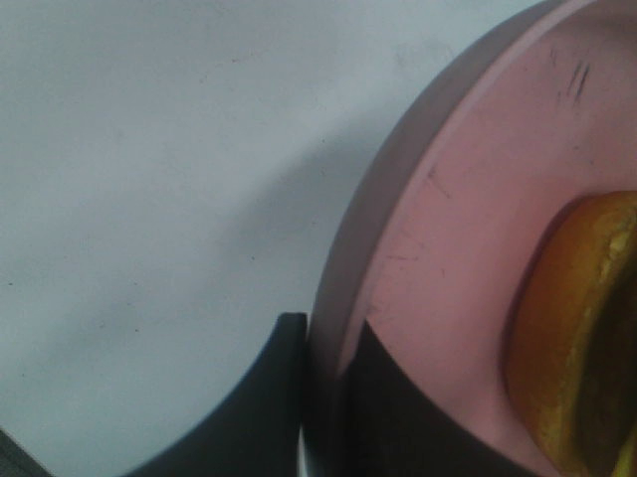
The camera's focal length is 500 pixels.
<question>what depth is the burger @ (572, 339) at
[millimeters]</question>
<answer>roughly 157 millimeters</answer>
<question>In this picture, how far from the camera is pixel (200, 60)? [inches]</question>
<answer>roughly 9.9 inches</answer>
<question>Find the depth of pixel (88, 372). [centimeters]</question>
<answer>roughly 23.7 centimeters</answer>
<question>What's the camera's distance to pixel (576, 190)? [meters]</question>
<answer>roughly 0.171 meters</answer>
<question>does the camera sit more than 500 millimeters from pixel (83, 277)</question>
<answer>no</answer>
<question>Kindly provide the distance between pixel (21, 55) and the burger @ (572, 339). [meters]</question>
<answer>roughly 0.235 meters</answer>
